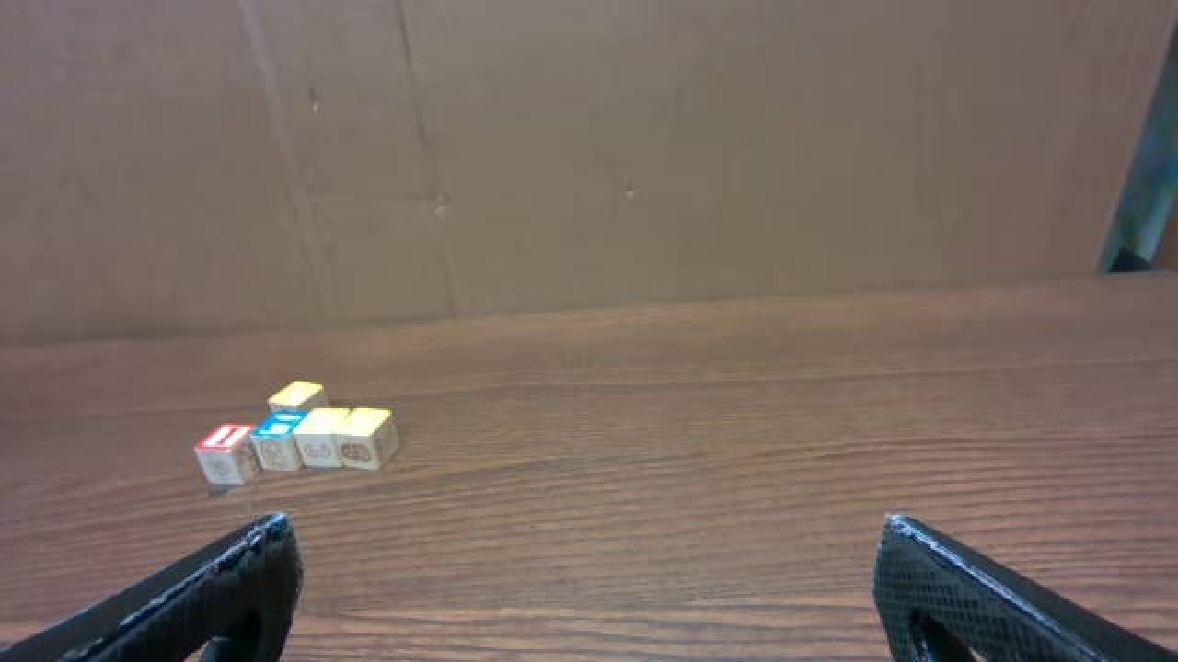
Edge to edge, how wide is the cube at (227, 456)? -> ~1.4in
